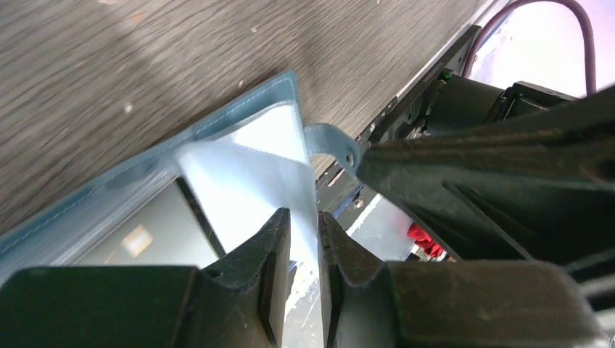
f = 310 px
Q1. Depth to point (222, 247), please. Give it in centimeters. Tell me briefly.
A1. Depth: 16.0 cm.

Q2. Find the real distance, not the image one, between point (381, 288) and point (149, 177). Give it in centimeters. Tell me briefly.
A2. 10.8 cm

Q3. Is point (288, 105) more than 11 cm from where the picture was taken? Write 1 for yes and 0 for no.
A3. 1

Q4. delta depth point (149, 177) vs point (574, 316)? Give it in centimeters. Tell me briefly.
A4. Looks like 8.8 cm.

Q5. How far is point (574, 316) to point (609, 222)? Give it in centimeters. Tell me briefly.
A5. Estimated: 10.4 cm.

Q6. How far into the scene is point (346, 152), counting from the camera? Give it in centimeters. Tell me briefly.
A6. Estimated at 16.4 cm.

